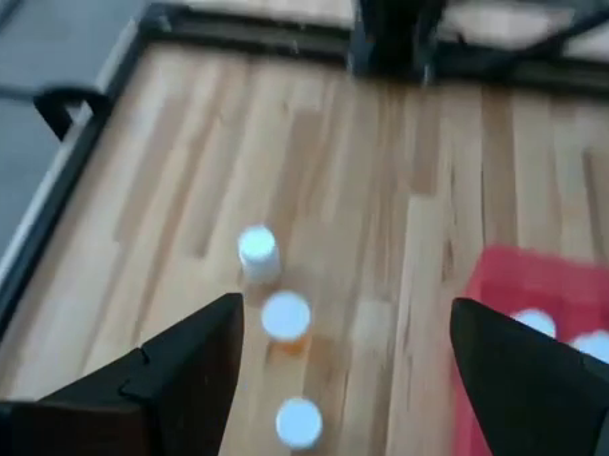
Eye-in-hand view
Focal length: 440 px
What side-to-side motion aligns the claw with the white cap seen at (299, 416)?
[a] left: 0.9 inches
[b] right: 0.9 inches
a
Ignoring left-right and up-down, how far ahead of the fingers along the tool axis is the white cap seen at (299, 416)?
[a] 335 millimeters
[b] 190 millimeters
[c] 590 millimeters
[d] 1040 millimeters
b
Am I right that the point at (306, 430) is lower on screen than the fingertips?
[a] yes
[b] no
a
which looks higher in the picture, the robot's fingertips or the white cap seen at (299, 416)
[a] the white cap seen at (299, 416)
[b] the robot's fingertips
b
